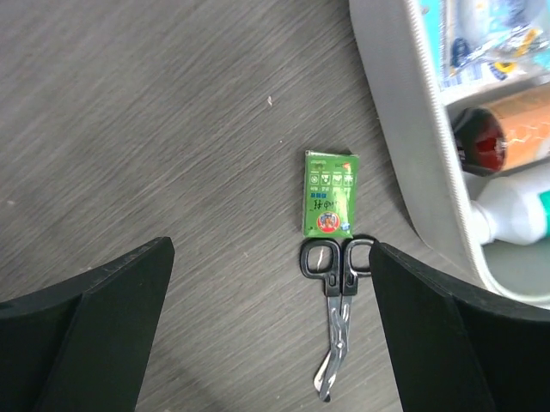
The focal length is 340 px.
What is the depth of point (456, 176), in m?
0.157
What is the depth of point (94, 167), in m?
0.239
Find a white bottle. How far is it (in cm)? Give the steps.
Position in the image: (510, 210)
Opposite edges: (510, 175), (510, 242)
Size in the image = 242 - 175 = 67 px
Actual size ~ 4.2 cm
Depth = focal length * actual size / size in the image = 340 * 4.2 / 67 = 21.3 cm
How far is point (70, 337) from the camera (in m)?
0.075
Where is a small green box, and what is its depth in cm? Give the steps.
Position in the image: (331, 173)
Opposite edges: (329, 237), (332, 155)
Size in the image = sqrt((332 - 329)**2 + (237 - 155)**2) = 82 px
Actual size ~ 5.6 cm
Depth = focal length * actual size / size in the image = 340 * 5.6 / 82 = 23.2 cm
